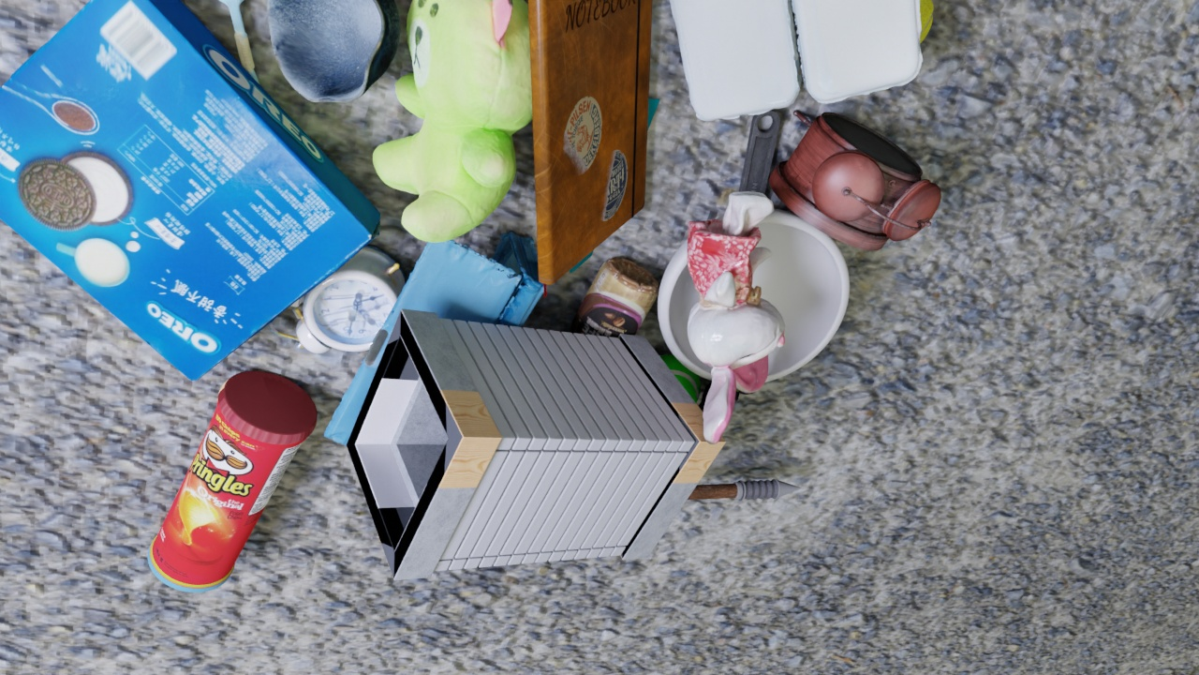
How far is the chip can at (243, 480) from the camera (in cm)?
80.6
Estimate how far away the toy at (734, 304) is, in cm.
71.6
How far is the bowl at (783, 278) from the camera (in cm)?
80.4
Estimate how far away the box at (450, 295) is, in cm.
76.6
